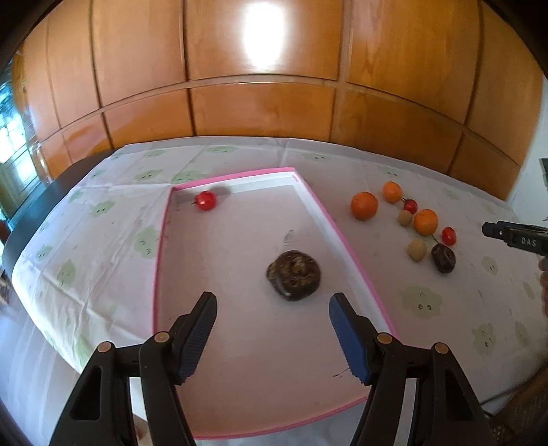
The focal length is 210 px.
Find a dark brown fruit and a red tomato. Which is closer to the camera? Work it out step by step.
Dark brown fruit: pixel (294, 275), depth ≈ 18.0 cm
Red tomato: pixel (206, 201), depth ≈ 26.5 cm
Comparison: 18.0 < 26.5
Answer: dark brown fruit
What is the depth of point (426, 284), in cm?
20.4
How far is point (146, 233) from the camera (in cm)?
25.1
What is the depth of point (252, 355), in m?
0.15
